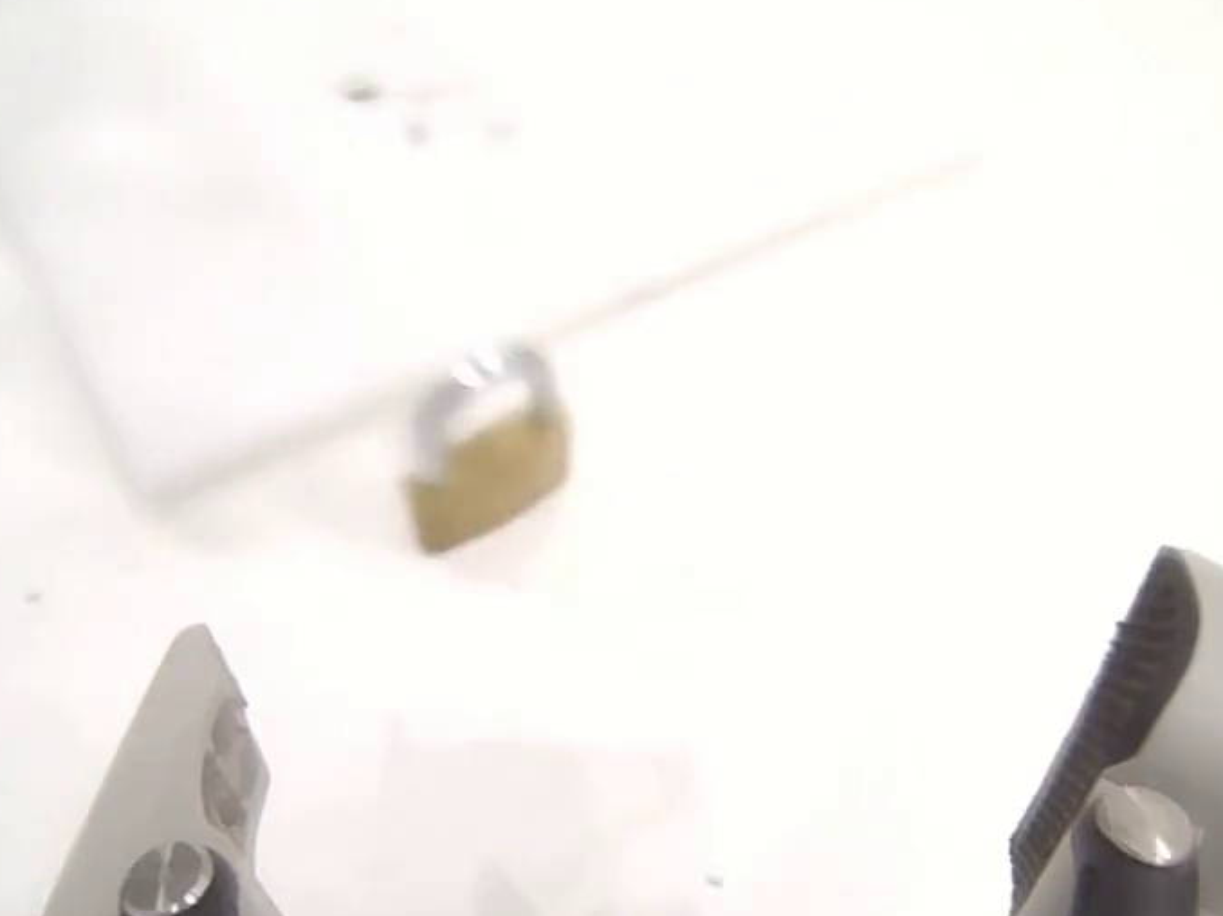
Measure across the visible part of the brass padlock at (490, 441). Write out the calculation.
True size ≈ 3.9 cm
Endpoints: (413, 467), (565, 417)
Size in pixels = √((565 − 413)² + (467 − 417)²) = 160 px
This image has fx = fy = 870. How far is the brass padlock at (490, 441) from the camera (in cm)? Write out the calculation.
Distance = focal length × true size ÷ size in pixels = 870 × 3.9 ÷ 160 = 21.2 cm
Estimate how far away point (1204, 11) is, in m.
0.373
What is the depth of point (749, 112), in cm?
30.1
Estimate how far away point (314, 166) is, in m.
0.265
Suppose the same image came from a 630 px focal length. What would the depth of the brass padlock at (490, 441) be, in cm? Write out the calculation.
Distance = focal length × true size ÷ size in pixels = 630 × 3.9 ÷ 160 = 15.4 cm
